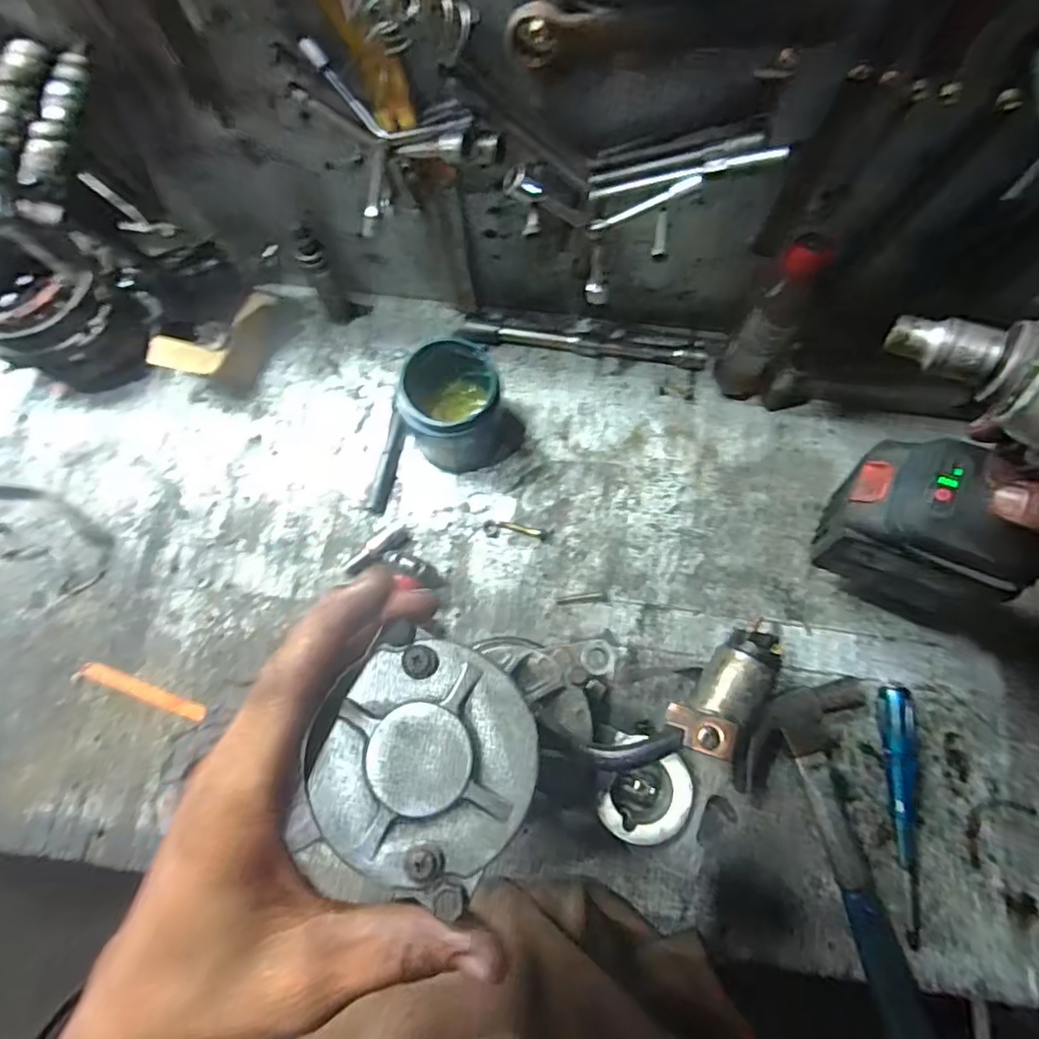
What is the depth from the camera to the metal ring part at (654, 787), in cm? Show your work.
Edges: (645, 735), (645, 847)
Physical size parallel to the image plane ≈ 6.1 cm
Size in the image = 847 − 735 = 112 px
Focal length ≈ 610 px
Distance from the camera = focal length × physical size ÷ size in the image = 610 × 6.1 ÷ 112 = 33.2 cm
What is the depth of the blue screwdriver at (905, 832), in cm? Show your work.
Edges: (887, 684), (919, 943)
Physical size parallel to the image plane ≈ 21.5 cm
Size in the image = √((919 − 887)² + (943 − 684)²) = 261 px
Distance from the camera = focal length × physical size ÷ size in the image = 610 × 21.5 ÷ 261 = 50.2 cm
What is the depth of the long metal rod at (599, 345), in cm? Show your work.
Edges: (457, 329), (709, 361)
Physical size parallel to the image plane ≈ 26.5 cm
Size in the image = √((709 − 457)² + (361 − 329)²) = 254 px
Distance from the camera = focal length × physical size ÷ size in the image = 610 × 26.5 ÷ 254 = 63.6 cm
